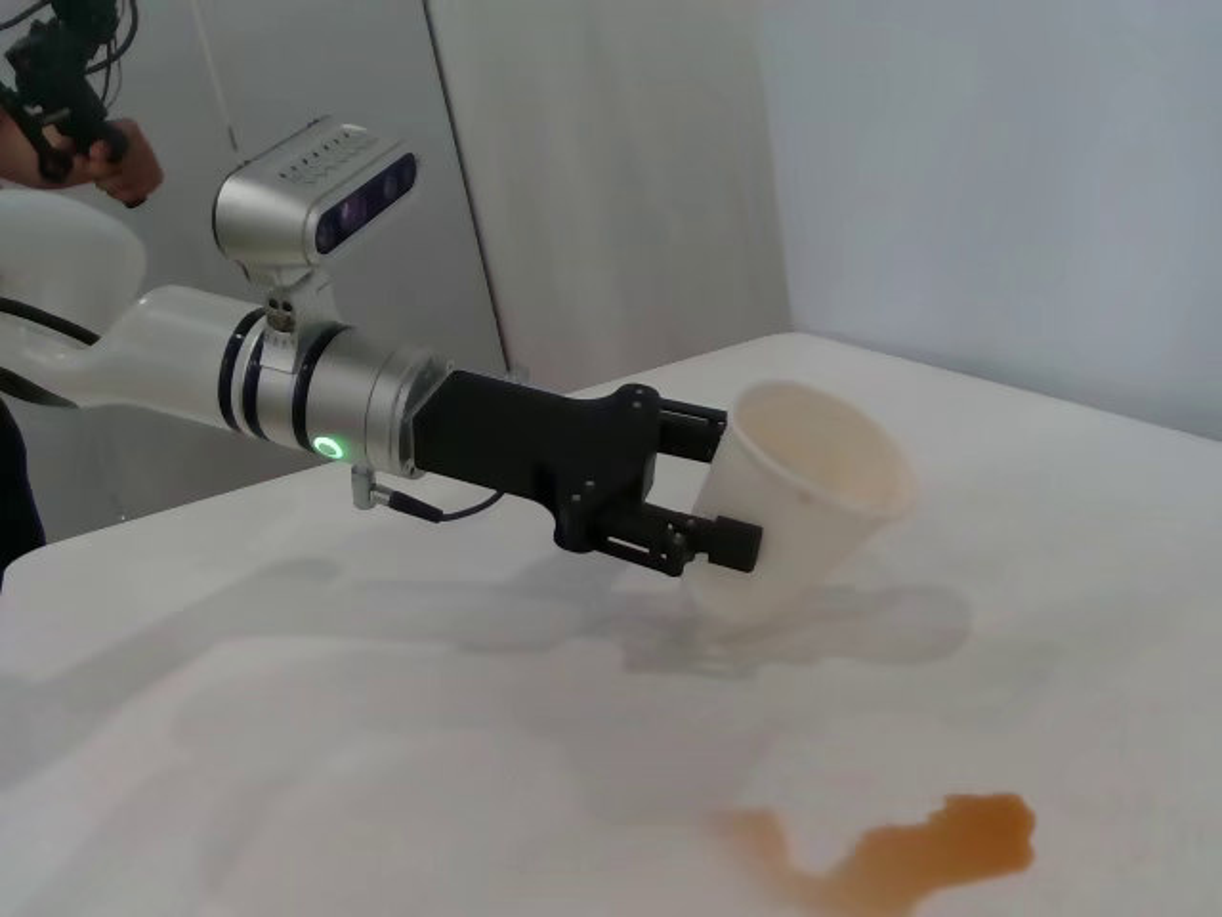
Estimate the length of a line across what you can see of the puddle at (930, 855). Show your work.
Actual size ≈ 8.2 cm
Endpoints: (748, 868), (1034, 849)
Size in pixels = sqrt((1034 - 748)^2 + (868 - 849)^2) = 287 px
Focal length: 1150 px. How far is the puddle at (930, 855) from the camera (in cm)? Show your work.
Depth = focal length * actual size / size in pixels = 1150 * 8.2 / 287 = 32.9 cm
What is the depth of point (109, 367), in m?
0.44
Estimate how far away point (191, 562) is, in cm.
65.9
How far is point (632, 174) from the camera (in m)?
1.28
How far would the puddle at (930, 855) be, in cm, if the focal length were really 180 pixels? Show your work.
Depth = focal length * actual size / size in pixels = 180 * 8.2 / 287 = 5.1 cm
